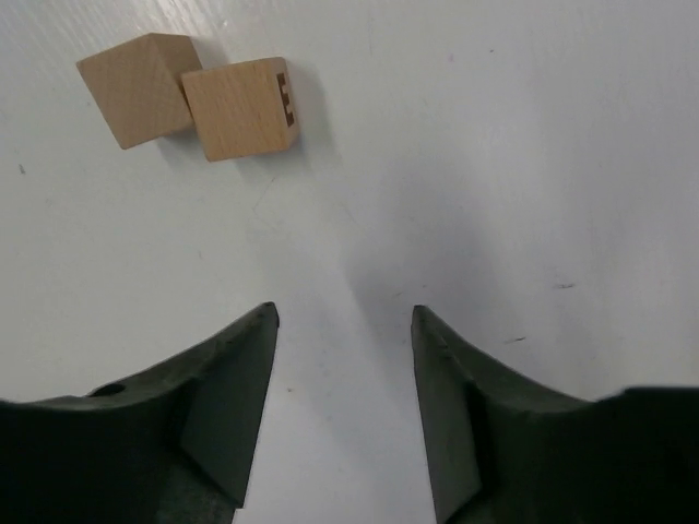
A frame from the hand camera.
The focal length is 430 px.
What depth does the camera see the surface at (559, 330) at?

approximately 21.2 centimetres

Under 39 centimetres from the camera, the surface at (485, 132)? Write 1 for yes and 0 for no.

1

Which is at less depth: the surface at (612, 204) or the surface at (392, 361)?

the surface at (612, 204)

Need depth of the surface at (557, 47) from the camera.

approximately 15.7 centimetres

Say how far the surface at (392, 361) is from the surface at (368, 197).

approximately 9.1 centimetres

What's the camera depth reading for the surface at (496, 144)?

approximately 17.4 centimetres

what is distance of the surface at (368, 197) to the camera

approximately 18.6 centimetres

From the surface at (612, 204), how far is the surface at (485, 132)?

approximately 6.5 centimetres

